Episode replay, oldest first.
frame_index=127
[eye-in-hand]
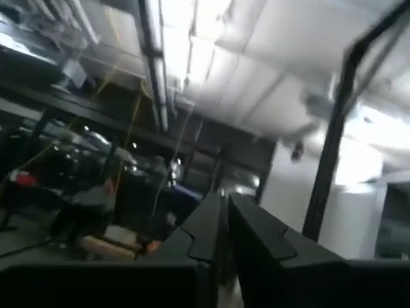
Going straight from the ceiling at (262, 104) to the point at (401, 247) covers 259 cm.
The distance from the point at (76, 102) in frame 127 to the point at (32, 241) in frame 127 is 199 cm.
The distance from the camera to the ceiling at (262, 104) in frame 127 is 349 cm.
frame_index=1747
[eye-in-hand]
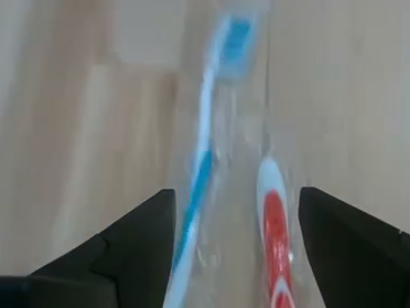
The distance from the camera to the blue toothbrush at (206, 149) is 17 cm.
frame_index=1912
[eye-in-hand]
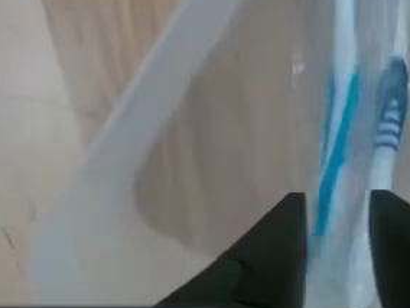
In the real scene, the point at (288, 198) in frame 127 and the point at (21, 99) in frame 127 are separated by 417 cm, point to point.
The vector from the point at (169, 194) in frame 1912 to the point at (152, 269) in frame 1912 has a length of 3 cm.
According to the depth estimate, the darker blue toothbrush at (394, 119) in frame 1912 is 17 cm from the camera.
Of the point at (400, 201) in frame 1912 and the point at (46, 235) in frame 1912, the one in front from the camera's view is the point at (400, 201) in frame 1912.
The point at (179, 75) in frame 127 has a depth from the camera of 343 cm.
